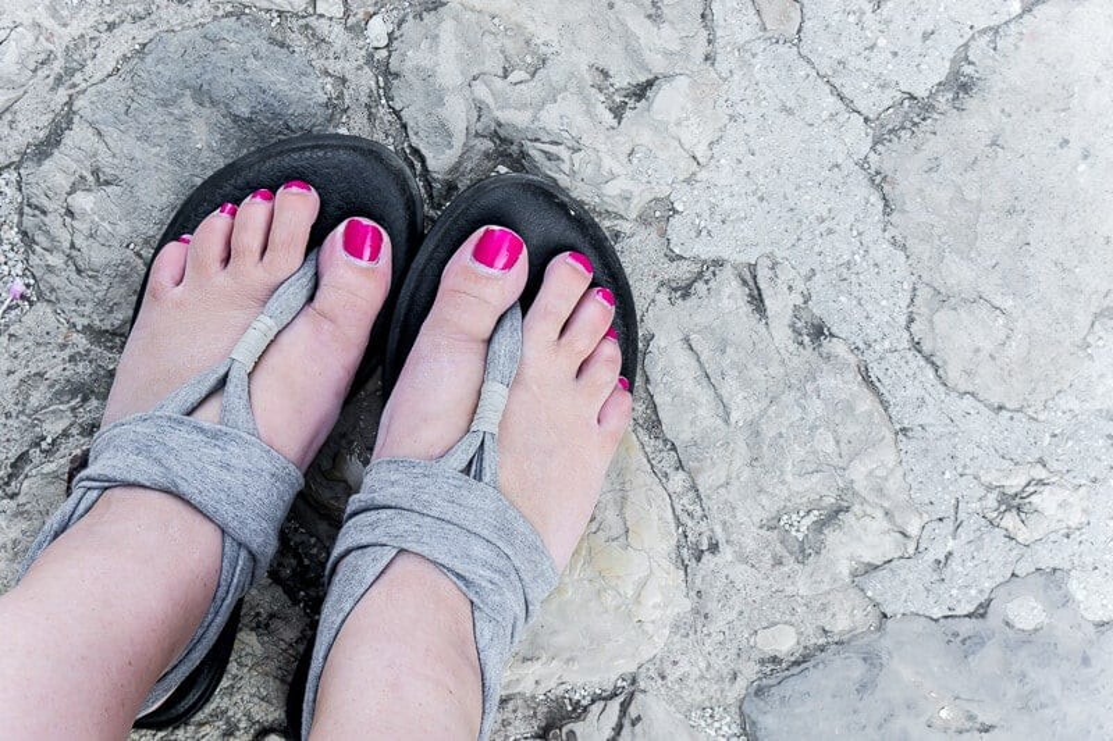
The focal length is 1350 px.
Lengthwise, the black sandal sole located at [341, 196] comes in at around 25.3 cm.
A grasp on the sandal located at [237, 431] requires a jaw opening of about 9.3 cm.
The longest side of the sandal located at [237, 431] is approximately 24.6 cm.
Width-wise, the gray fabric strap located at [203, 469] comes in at 7.8 cm.
